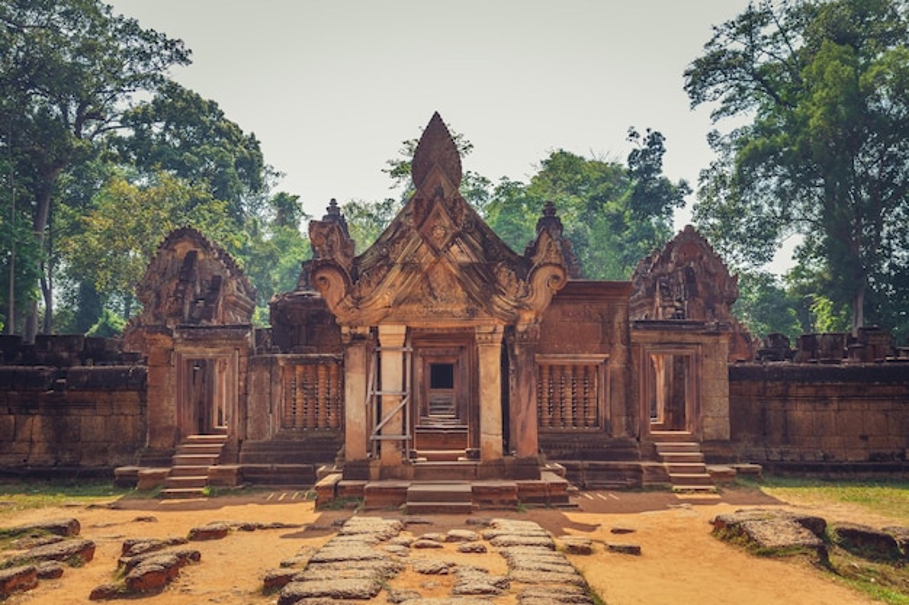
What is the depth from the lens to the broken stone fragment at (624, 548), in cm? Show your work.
Edges: (606, 547), (641, 550)
Actual size across the line of sight ≈ 38.2 cm
Size in the image = √((641 - 606)² + (550 - 547)²) = 35 px
Focal length ≈ 710 px
Depth = focal length × actual size / size in the image = 710 × 38.2 / 35 = 774.9 cm
